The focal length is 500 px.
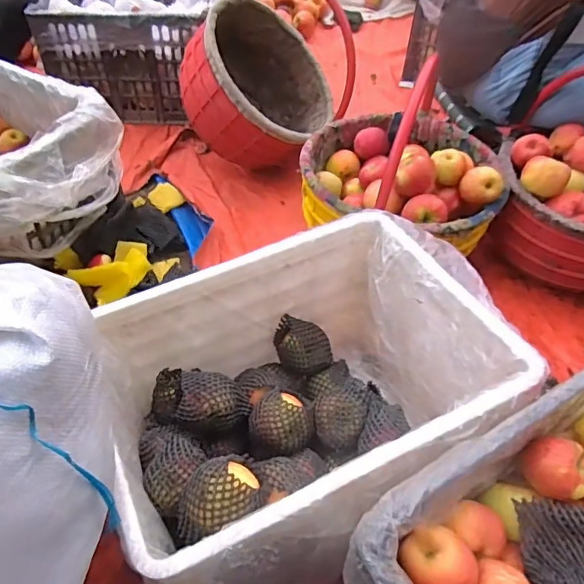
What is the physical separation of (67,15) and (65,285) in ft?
3.726

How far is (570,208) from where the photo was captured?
960mm

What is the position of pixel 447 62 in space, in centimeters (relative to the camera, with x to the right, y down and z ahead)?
(36.2, -54.0, 125.1)

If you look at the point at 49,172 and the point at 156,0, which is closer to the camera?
the point at 49,172

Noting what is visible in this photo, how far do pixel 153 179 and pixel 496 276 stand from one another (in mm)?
847

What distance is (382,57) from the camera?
1.733 metres

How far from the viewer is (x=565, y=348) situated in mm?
979

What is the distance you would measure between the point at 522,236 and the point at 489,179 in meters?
0.161

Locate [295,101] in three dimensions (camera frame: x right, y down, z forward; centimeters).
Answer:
(0.4, -52.4, 142.0)

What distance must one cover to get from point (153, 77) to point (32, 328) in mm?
1273

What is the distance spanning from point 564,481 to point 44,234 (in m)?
0.935

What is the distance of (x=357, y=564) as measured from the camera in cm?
44.7

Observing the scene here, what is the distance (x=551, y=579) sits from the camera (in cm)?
51.3

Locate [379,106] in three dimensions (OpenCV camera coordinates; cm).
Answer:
(26.8, -58.1, 163.7)

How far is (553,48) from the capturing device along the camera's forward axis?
1027mm

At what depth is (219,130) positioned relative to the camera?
1173mm

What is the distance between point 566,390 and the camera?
561 mm

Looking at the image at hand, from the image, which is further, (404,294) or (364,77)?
(364,77)

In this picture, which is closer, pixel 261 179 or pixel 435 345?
pixel 435 345

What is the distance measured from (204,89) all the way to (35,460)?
3.214ft

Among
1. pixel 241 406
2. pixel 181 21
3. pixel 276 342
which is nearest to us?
pixel 241 406

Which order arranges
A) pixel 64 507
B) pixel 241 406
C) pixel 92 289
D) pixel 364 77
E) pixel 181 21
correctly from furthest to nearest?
pixel 364 77
pixel 181 21
pixel 92 289
pixel 241 406
pixel 64 507

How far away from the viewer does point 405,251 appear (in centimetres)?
73.6
